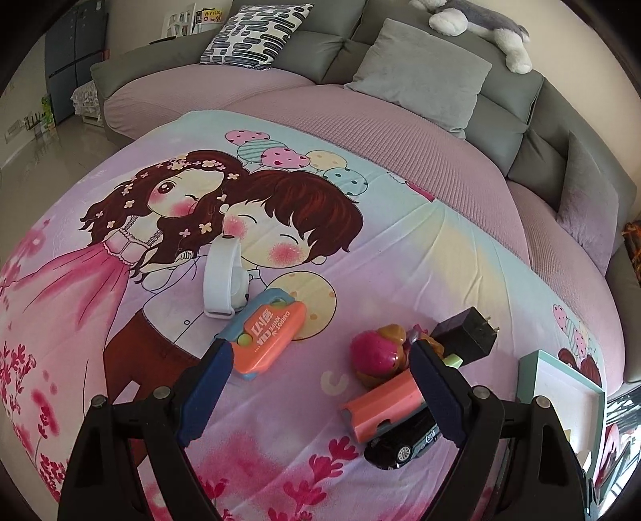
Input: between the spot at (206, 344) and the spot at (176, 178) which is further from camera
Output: spot at (176, 178)
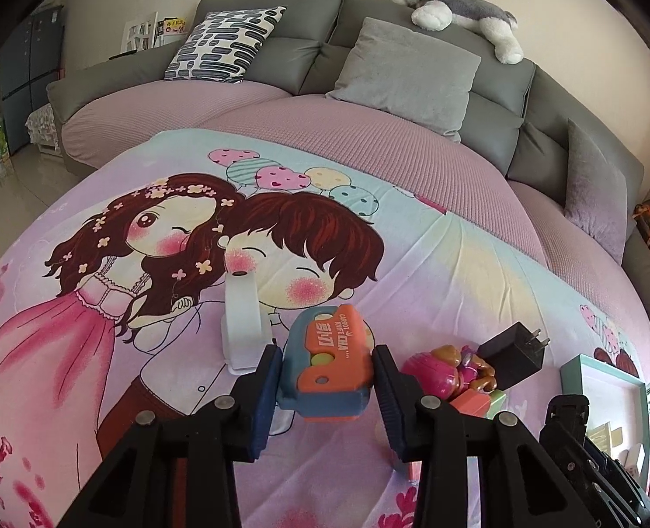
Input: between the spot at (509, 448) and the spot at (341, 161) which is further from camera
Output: spot at (341, 161)
